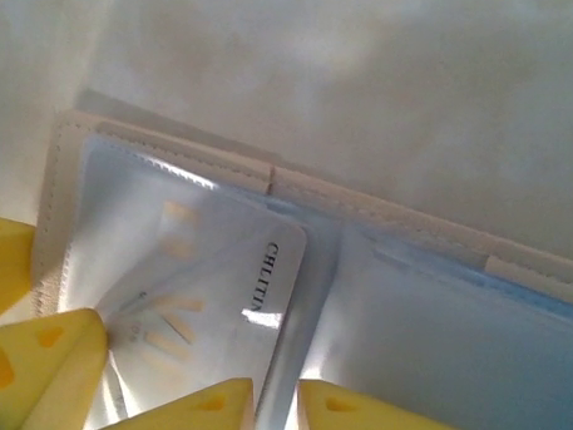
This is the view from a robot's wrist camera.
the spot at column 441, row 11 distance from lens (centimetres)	9
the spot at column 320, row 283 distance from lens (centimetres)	10
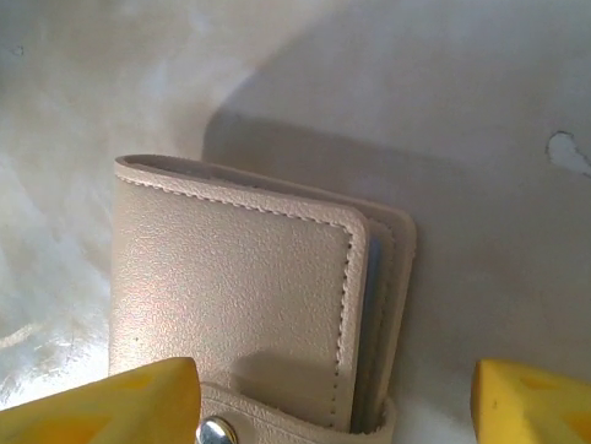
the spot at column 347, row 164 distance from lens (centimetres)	11
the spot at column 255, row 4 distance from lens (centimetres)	12
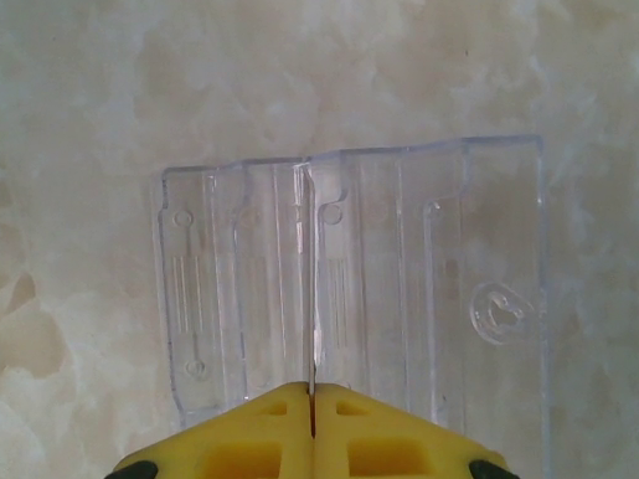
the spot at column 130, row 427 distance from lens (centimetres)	20
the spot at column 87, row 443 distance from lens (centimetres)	19
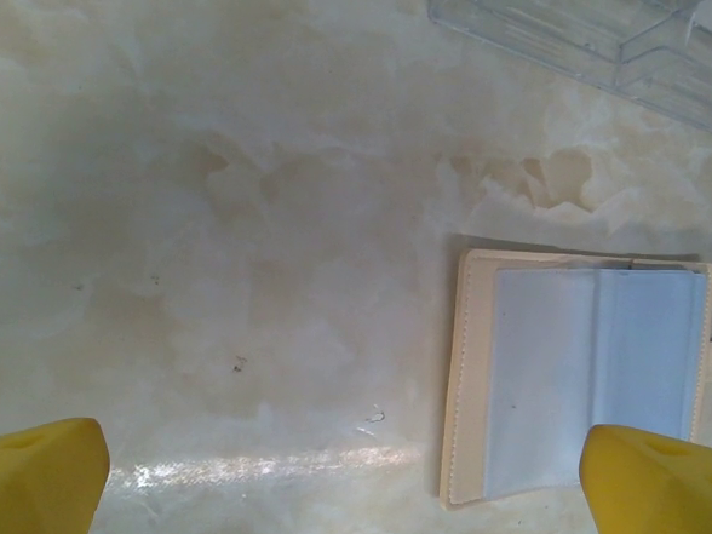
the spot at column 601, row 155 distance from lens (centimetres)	22
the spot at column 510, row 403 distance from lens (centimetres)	21
